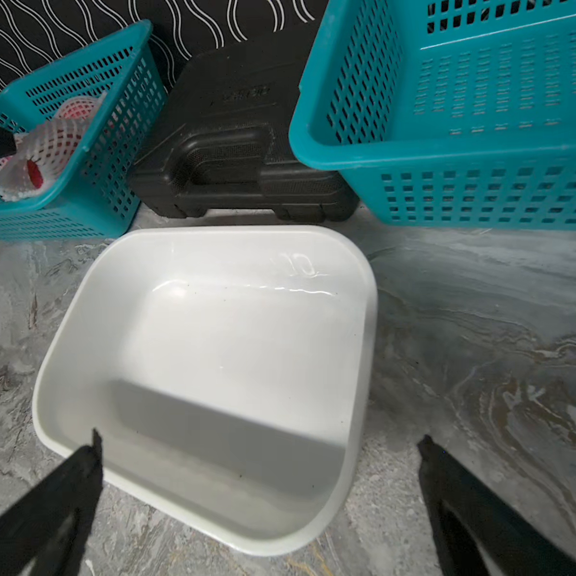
Prompt: Teleop check — nudging the hand 15 cm forward, would it still be short of the teal basket at pixel x=486, y=113?
Response: yes

Prompt: To aim at the teal basket at pixel x=486, y=113, where should the TCP go, across and up or down? Reply in plain English.
Response: 17.8 cm to the right and 8.5 cm up in the gripper frame.

